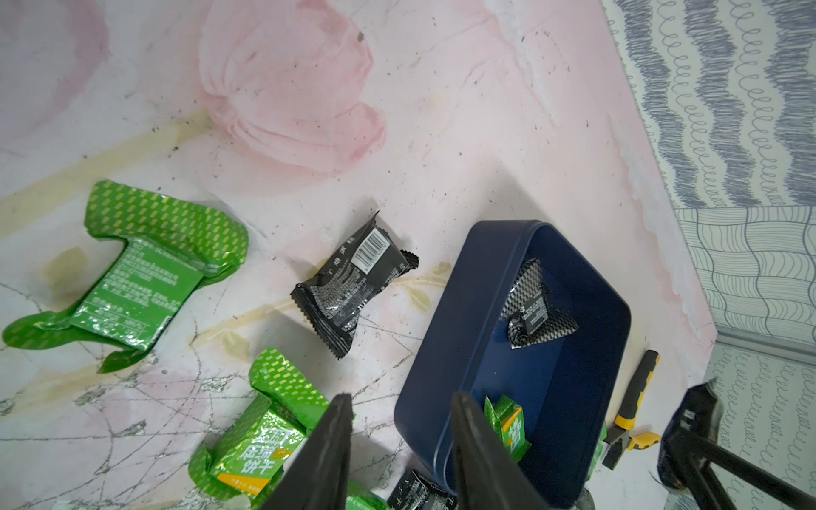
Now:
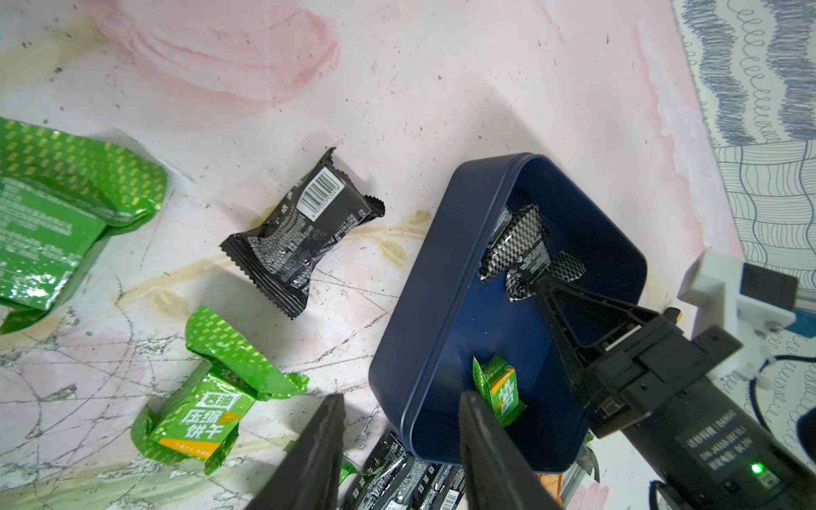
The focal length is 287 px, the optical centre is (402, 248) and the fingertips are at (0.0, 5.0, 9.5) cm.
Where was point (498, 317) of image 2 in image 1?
[506, 359]
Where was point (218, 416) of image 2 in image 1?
[271, 452]
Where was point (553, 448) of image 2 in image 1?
[557, 487]
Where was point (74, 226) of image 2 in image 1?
[179, 277]
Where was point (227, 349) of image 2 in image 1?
[288, 387]
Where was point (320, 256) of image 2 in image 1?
[366, 303]
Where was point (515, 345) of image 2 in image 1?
[519, 386]
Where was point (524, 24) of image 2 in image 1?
[524, 113]
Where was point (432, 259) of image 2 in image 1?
[453, 304]
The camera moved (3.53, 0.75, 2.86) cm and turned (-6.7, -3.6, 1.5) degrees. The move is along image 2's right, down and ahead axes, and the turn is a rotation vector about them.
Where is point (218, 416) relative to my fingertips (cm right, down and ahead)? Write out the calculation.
Match in image 1: (271, 452)
Lens distortion: small
With the camera's turn undone = (271, 452) rotated by (6.7, 3.6, -1.5) degrees = (305, 404)
Parallax in x = 305 - 218 = 87 px
Pixels from centre = 305 - 402 = -97 px
Depth = (focal length * move right - pixels from centre * move ahead) / parallax = (287 * 3.53 - (-97) * 2.86) / 87 = (1013.11 - (-277.42)) / 87 = 1290.53 / 87 = 14.8 cm
Right of the camera ~ -9.5 cm
Down from the camera ~ 8.2 cm
Offset = (right, down, depth) - fingertips = (-9.5, 8.2, 14.8) - (0.0, 5.0, 9.5) = (-9.5, 3.2, 5.3) cm
Between the fingers? no
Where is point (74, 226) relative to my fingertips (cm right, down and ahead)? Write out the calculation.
Match in image 1: (179, 277)
Lens distortion: small
With the camera's turn undone = (179, 277) rotated by (6.7, 3.6, -1.5) degrees = (208, 248)
Parallax in x = 208 - 74 = 134 px
Pixels from centre = 208 - 402 = -194 px
Depth = (focal length * move right - pixels from centre * move ahead) / parallax = (287 * 3.53 - (-194) * 2.86) / 134 = (1013.11 - (-554.84)) / 134 = 1567.95 / 134 = 11.7 cm
Right of the camera = (x - centre x) * depth / focal length = (74 - 402) * 11.7 / 287 = -13.4 cm
Down from the camera = (y - centre y) * depth / focal length = (226 - 248) * 11.7 / 287 = -0.9 cm
Offset = (right, down, depth) - fingertips = (-13.4, -0.9, 11.7) - (0.0, 5.0, 9.5) = (-13.4, -5.9, 2.2) cm
Between the fingers? no
